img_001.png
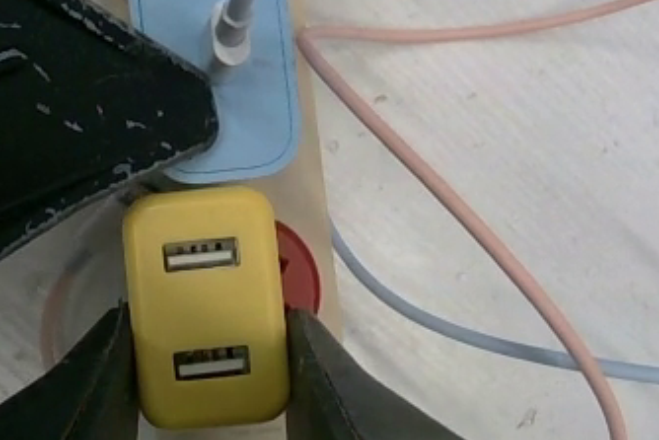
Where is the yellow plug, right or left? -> Left
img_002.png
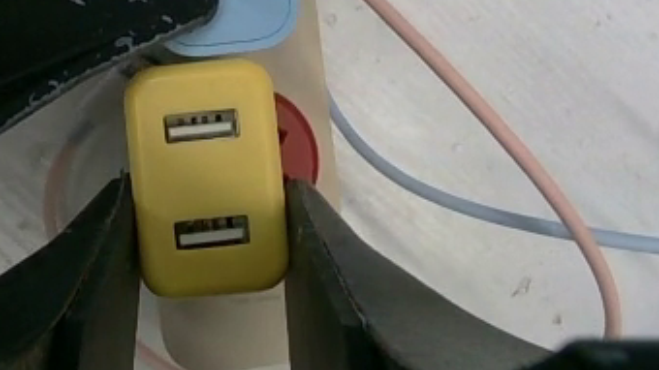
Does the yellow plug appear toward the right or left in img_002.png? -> Left
